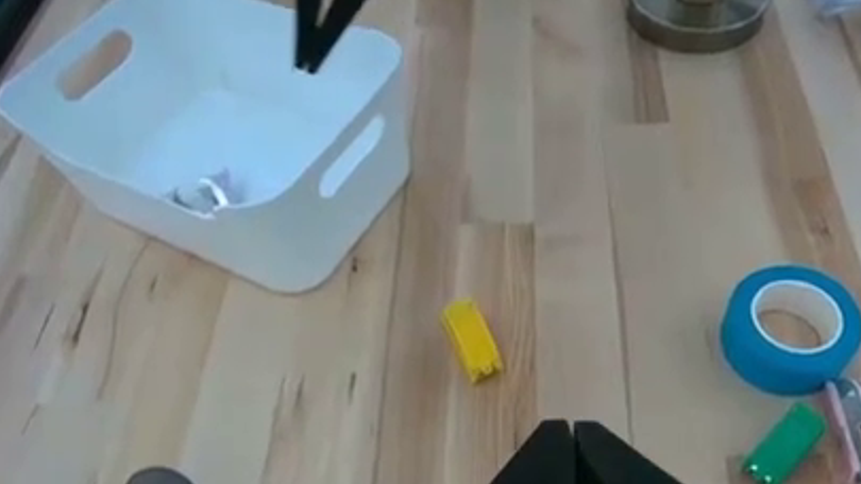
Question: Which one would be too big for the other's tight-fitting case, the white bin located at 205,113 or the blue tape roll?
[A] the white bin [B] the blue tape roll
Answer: A

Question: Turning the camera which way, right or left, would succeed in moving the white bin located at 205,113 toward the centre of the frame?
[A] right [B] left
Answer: B

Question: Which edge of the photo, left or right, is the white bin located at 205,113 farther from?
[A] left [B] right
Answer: B

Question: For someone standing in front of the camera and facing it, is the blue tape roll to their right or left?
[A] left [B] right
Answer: A

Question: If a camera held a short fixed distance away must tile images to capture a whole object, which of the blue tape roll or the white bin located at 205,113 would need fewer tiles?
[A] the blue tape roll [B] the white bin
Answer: A

